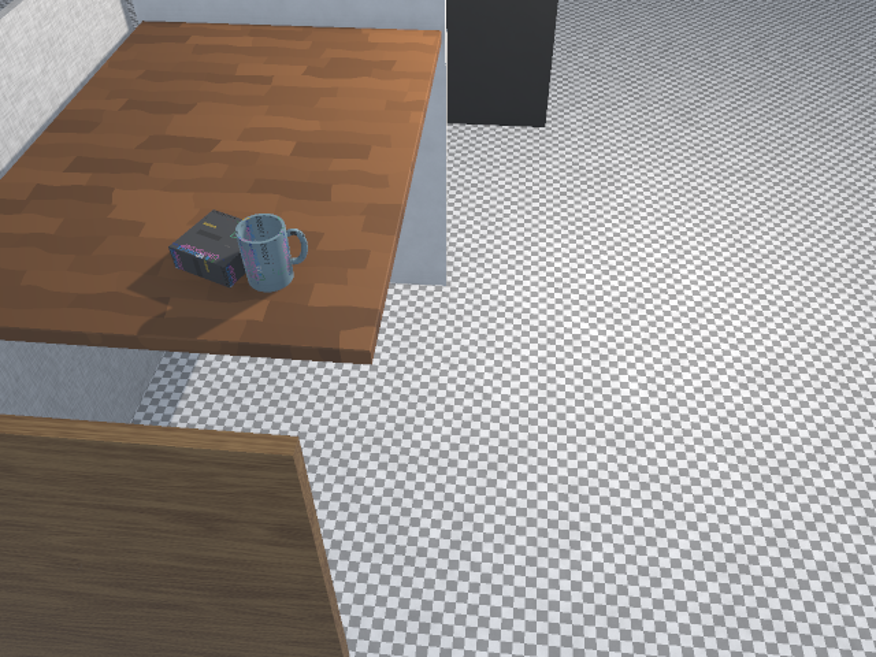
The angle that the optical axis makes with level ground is 45°.
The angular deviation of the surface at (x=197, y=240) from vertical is 90°.
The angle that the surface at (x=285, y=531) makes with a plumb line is 0°.
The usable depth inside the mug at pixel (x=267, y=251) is 4 inches.
